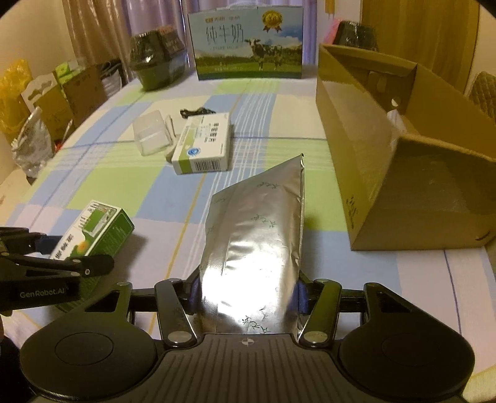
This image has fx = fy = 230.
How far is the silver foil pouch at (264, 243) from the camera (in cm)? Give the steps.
Actual size ≈ 5.3 cm
Opposite edges: (205, 240), (301, 246)
Apparent size = √((301 − 205)² + (246 − 240)²) = 96 px
Distance from the camera = focal length × actual size / apparent size = 230 × 5.3 / 96 = 12.7 cm
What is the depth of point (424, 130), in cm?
32.3
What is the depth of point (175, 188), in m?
0.283
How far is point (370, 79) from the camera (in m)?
0.341
